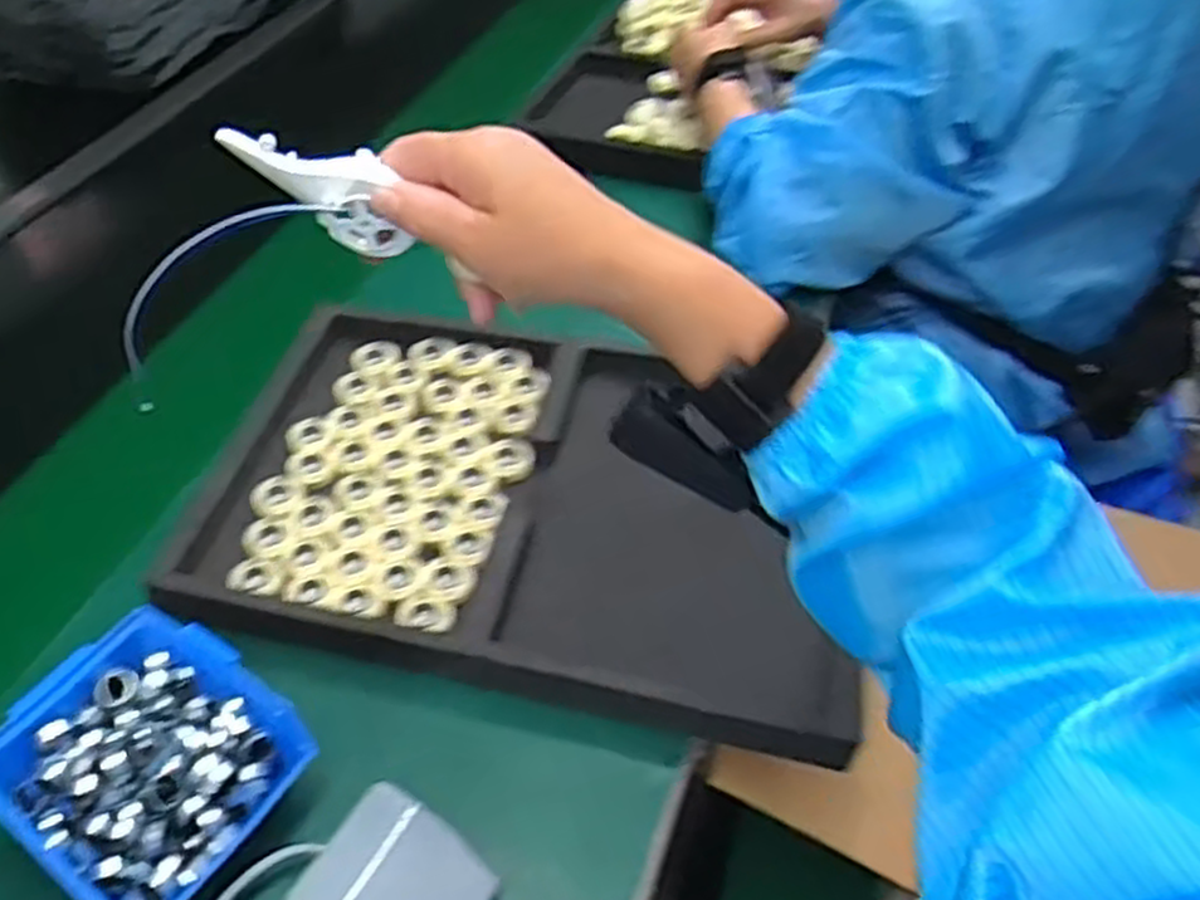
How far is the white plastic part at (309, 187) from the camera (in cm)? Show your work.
Opposite edges: (230, 127), (389, 258)
Physical size: about 9.4 cm
Apparent size = sqrt((389 - 230)^2 + (258 - 127)^2) = 206 px
Focal length: about 940 px
Depth = focal length * physical size / apparent size = 940 * 9.4 / 206 = 42.9 cm
